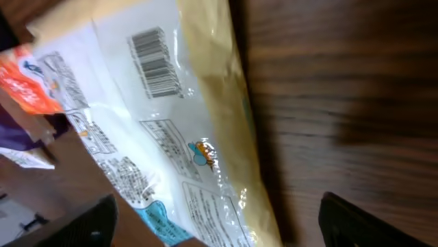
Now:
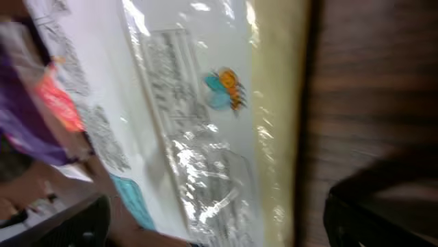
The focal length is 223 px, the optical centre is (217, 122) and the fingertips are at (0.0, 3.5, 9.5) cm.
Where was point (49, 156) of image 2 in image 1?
[10, 141]
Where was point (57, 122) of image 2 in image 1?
[17, 105]
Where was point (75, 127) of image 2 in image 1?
[38, 111]
